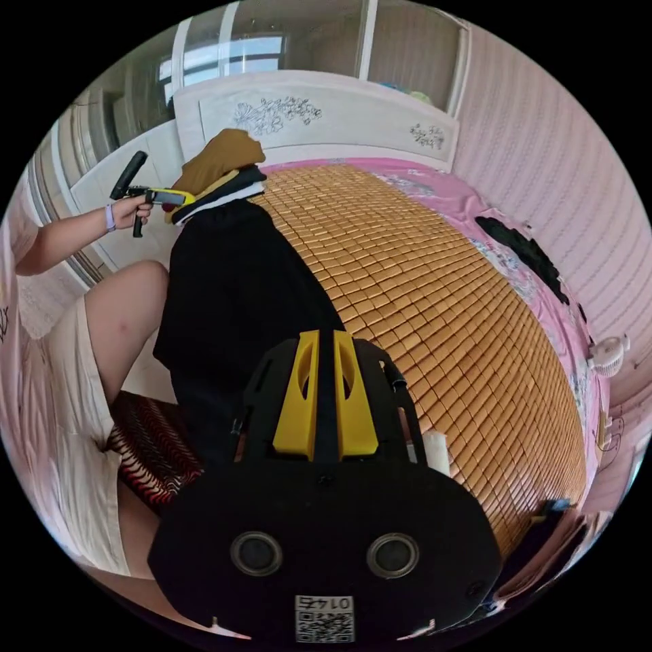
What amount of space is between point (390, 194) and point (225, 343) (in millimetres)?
823

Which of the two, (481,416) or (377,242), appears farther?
(377,242)

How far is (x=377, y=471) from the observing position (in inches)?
1.82

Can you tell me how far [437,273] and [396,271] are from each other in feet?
0.414

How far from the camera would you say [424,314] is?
0.360m

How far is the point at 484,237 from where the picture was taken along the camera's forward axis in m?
0.608

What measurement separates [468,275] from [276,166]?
101.0 centimetres

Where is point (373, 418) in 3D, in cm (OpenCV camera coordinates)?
(1.8, 3.3, 6.7)

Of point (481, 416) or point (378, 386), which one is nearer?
point (378, 386)

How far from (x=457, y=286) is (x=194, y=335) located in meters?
0.591

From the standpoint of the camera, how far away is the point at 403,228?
51.7 cm

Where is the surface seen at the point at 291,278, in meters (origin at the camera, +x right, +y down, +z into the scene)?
(-0.067, -0.101, 0.348)

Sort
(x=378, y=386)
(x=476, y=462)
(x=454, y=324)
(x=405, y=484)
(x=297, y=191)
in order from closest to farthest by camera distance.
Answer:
1. (x=405, y=484)
2. (x=378, y=386)
3. (x=476, y=462)
4. (x=454, y=324)
5. (x=297, y=191)

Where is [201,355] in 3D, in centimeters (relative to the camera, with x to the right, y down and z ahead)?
(-20.0, 3.7, 26.5)

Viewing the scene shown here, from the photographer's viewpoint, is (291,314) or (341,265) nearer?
(291,314)

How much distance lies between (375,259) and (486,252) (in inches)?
21.23

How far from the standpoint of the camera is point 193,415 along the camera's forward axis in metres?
0.231

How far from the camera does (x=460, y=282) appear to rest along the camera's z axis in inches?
16.87

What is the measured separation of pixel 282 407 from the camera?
2.81 inches

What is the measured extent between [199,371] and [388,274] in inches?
16.12

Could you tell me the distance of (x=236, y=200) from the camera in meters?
0.513

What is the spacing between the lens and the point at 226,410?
0.236 metres

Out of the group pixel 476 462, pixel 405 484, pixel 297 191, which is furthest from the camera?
pixel 297 191
